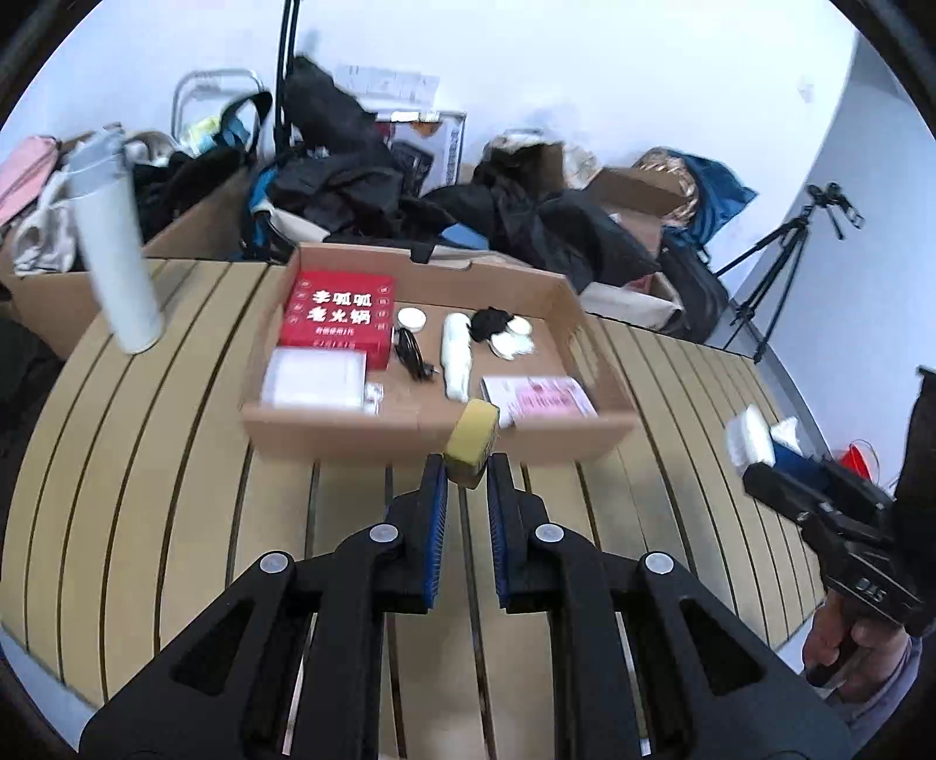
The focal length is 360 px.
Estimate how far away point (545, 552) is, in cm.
7.2
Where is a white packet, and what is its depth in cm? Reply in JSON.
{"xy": [313, 380], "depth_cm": 26.3}
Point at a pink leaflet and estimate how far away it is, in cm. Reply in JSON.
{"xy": [542, 398], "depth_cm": 33.7}
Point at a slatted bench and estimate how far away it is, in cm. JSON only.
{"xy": [176, 468], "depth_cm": 21.4}
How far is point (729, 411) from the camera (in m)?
0.462
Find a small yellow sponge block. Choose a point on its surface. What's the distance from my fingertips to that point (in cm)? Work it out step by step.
Where the fingertips would meet: pixel (464, 466), depth ~ 13.1 cm
Small yellow sponge block: pixel (471, 436), depth ~ 11.7 cm
Ahead = object depth - fingertip depth = 11.7 - 13.1 = -1.4 cm
Right of the fingertips ~ 0.3 cm
Down from the fingertips ~ -1.4 cm
Total distance = sqrt(ahead**2 + right**2 + down**2) = sqrt((-1.4)**2 + 0.3**2 + (-1.4)**2) = 2.0 cm
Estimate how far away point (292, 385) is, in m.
0.254
